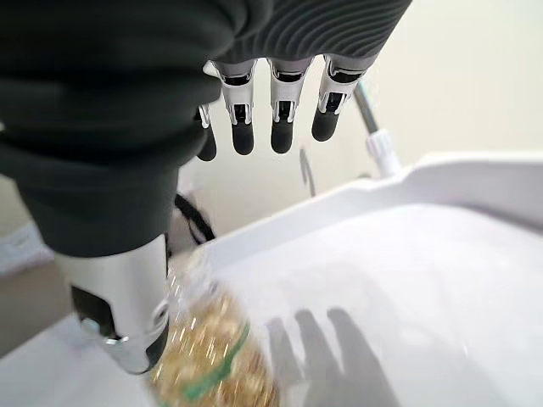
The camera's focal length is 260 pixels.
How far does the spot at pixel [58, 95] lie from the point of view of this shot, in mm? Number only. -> 39
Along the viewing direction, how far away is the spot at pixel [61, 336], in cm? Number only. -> 37.6
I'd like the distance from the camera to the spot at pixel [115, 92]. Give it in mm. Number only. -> 40
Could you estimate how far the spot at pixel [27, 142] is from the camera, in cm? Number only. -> 4.3
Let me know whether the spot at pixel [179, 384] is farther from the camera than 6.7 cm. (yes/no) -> Yes.
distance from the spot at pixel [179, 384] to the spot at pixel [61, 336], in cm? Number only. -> 38.2
